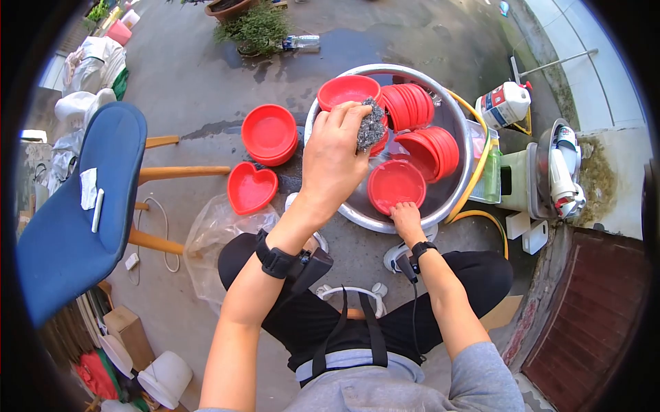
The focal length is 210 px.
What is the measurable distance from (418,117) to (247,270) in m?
0.615

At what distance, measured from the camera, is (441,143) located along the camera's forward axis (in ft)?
1.830

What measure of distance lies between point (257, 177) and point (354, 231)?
39.6 cm

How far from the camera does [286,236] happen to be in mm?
239

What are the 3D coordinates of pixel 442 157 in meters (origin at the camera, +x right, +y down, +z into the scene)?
(0.318, -0.164, 0.555)

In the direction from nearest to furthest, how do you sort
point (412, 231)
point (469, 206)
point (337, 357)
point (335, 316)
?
point (337, 357)
point (335, 316)
point (412, 231)
point (469, 206)

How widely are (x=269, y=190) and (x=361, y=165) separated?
514 millimetres

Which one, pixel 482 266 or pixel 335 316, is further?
pixel 335 316

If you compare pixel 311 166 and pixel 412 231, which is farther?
pixel 412 231

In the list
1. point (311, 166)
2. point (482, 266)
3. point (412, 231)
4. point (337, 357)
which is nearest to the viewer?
point (311, 166)

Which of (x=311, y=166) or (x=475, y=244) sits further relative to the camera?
(x=475, y=244)

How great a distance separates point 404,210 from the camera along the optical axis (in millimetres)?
546

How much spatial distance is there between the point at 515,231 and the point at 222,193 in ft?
4.140

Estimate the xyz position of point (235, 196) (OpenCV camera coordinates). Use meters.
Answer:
(-0.351, -0.057, 0.684)

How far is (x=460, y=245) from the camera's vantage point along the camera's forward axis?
0.764m

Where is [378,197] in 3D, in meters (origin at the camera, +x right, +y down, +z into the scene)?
(0.128, -0.044, 0.624)

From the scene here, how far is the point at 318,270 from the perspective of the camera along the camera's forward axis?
0.885 feet

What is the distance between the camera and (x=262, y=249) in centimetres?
25.3

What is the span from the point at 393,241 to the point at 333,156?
2.003 feet

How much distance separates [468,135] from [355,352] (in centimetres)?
71.5

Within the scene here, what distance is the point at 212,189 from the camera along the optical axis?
2.398ft

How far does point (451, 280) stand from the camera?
0.326 m

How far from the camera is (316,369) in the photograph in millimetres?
350
